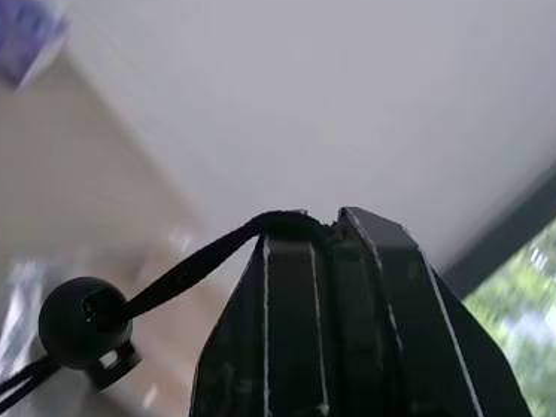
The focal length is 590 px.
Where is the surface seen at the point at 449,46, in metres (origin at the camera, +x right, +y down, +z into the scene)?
(0.233, -0.220, 0.792)

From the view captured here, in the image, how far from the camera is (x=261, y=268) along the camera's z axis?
77mm

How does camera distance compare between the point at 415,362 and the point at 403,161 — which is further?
the point at 403,161

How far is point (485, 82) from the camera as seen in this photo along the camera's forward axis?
81.2 cm

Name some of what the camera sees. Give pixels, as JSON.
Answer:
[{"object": "round cord stopper", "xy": [87, 323]}]

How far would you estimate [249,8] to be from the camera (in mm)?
775

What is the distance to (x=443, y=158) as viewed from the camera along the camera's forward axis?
0.844 metres

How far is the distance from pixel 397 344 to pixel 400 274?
11 millimetres

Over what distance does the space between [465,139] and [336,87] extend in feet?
0.660

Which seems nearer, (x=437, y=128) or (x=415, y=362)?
(x=415, y=362)

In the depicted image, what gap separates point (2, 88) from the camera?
566 mm

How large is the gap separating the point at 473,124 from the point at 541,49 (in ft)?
0.443

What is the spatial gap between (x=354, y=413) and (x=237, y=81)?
75.9cm

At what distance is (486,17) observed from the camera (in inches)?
30.85

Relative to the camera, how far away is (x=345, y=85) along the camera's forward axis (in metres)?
0.801

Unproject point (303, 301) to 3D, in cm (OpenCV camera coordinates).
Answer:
(0.3, 1.1, 7.2)

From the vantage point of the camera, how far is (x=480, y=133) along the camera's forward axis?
83.8 centimetres

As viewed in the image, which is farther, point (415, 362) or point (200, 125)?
point (200, 125)
